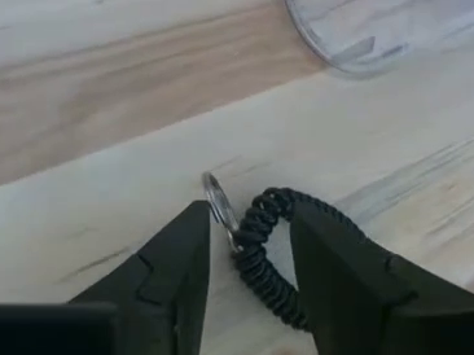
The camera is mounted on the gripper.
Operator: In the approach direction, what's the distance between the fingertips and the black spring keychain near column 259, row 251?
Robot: 1.9 centimetres.
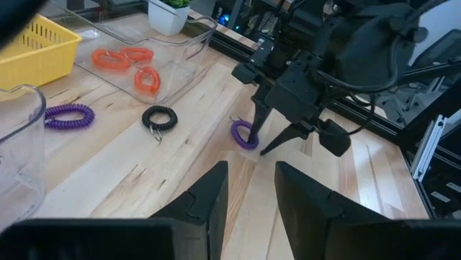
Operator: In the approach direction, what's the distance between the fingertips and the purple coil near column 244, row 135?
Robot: 26.9 centimetres.
